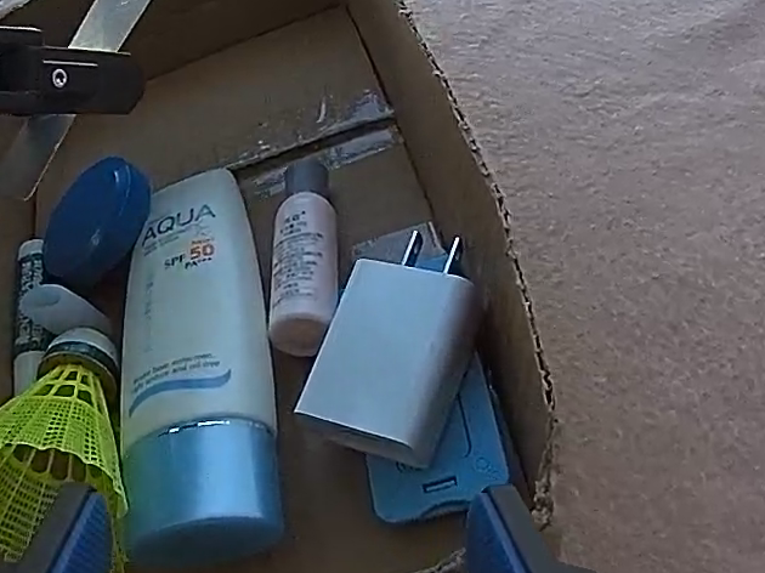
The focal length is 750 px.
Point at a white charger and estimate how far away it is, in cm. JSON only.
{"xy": [392, 359], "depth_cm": 18.4}
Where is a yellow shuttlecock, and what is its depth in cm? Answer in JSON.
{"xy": [49, 436], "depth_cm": 18.1}
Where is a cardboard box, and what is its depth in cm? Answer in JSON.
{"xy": [278, 46], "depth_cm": 31.1}
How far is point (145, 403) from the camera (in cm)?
20.0
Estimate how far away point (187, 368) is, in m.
0.201
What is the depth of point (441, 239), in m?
0.237
